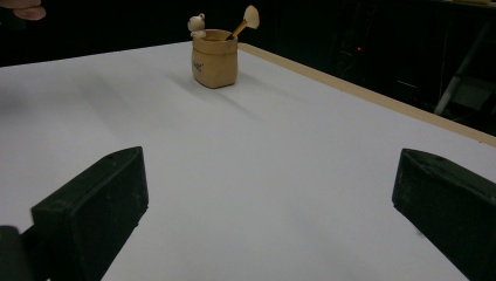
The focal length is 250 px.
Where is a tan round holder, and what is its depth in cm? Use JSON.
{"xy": [214, 55], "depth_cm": 38.9}
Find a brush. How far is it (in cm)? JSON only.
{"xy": [250, 21], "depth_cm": 35.5}
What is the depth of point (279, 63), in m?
0.580
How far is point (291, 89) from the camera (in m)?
0.435
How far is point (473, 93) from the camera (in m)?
1.278
